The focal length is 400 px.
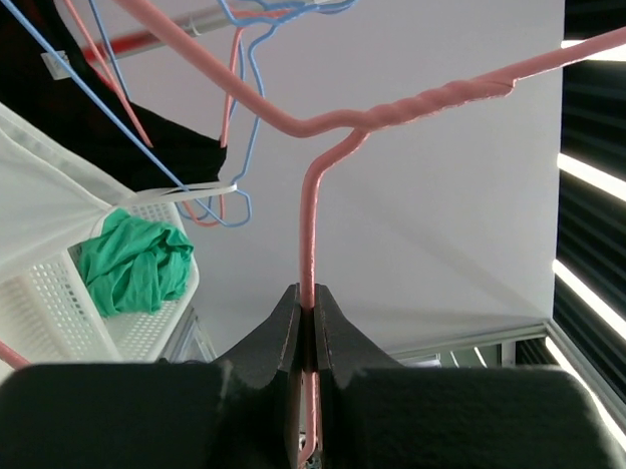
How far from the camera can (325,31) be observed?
2.469 ft

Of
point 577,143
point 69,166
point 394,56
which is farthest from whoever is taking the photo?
point 577,143

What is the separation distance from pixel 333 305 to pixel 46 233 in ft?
1.20

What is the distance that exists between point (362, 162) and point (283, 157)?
0.567 feet

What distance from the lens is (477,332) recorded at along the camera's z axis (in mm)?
1065

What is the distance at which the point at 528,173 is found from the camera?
34.04 inches

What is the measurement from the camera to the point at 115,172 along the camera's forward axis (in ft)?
1.20

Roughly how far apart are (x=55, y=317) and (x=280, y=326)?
1.913 feet

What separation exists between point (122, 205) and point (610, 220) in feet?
8.05

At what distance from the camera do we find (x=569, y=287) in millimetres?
2460

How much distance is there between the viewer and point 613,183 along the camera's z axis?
1.87 metres

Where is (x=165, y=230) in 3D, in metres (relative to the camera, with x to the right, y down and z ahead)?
(-0.271, -0.006, 0.717)

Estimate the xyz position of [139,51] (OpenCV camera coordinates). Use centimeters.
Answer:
(-17.4, -18.4, 39.6)

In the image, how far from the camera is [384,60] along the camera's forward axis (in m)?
0.77

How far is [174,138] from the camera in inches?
14.39

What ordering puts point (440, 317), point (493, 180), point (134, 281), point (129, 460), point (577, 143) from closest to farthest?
point (129, 460) → point (134, 281) → point (493, 180) → point (440, 317) → point (577, 143)

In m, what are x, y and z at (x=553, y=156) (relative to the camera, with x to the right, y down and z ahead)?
(0.519, -0.168, 0.847)

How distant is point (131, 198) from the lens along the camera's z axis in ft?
1.24

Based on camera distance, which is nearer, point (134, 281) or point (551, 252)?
point (134, 281)

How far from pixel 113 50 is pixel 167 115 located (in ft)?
1.46

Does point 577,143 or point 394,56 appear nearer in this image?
point 394,56

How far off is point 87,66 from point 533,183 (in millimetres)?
876
